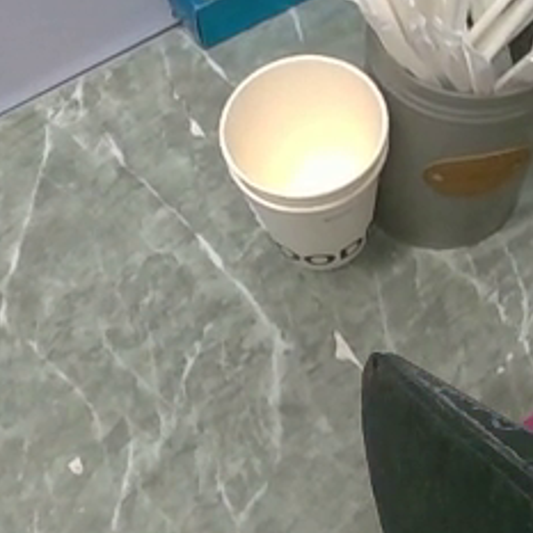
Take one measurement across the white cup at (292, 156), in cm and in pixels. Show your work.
Physical size ≈ 8.6 cm
Endpoints: (220, 140), (379, 176)
Size in the image = √((379 - 220)² + (176 - 140)²) = 163 px
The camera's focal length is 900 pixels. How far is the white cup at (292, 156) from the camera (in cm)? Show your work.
Distance = focal length × physical size / size in the image = 900 × 8.6 / 163 = 47.5 cm
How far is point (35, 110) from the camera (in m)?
0.676
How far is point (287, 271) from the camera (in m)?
0.580
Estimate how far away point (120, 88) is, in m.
0.673
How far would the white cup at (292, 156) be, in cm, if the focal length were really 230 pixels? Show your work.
Distance = focal length × physical size / size in the image = 230 × 8.6 / 163 = 12.1 cm
